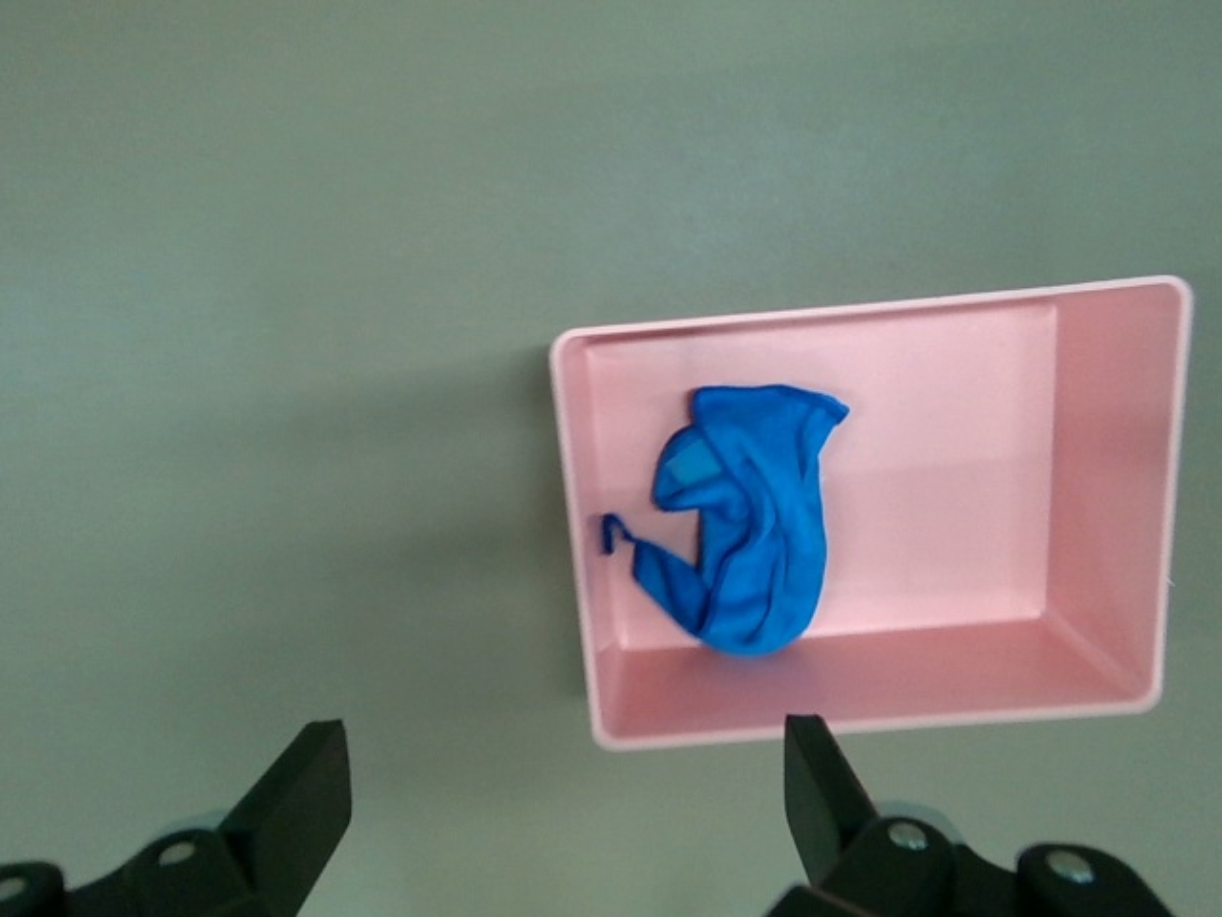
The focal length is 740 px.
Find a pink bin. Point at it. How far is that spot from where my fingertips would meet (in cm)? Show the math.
Where the fingertips would meet: at (566, 730), depth ≈ 16.4 cm
Pink bin: at (1003, 457), depth ≈ 48.0 cm
Ahead = object depth - fingertip depth = 48.0 - 16.4 = 31.6 cm
Right of the fingertips ≈ 26.4 cm
Down from the fingertips ≈ -6.2 cm
Straight-line distance = √(ahead² + right² + down²) = √(31.6² + 26.4² + (-6.2)²) = 41.6 cm
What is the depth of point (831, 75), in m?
0.429
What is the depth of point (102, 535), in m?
0.511
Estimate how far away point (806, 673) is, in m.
0.475
